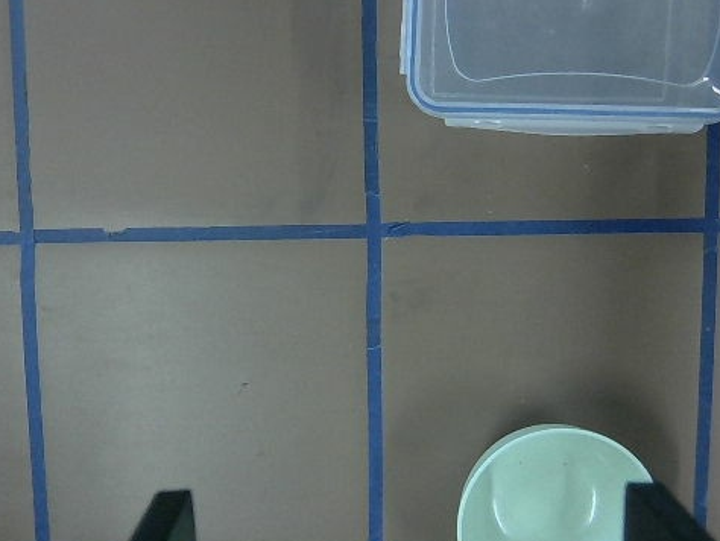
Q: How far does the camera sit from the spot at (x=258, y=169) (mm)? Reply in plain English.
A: From the viewpoint of this photo, the spot at (x=258, y=169) is 491 millimetres away.
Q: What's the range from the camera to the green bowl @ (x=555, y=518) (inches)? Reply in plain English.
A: The distance from the camera to the green bowl @ (x=555, y=518) is 20.1 inches.
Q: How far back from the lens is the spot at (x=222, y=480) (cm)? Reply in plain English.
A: The estimated depth of the spot at (x=222, y=480) from the camera is 51.8 centimetres.
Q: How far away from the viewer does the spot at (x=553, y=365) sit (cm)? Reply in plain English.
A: From where the picture was taken, the spot at (x=553, y=365) is about 50.8 centimetres away.
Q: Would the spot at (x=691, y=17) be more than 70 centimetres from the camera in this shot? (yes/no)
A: no
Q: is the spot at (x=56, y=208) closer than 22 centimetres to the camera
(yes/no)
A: no
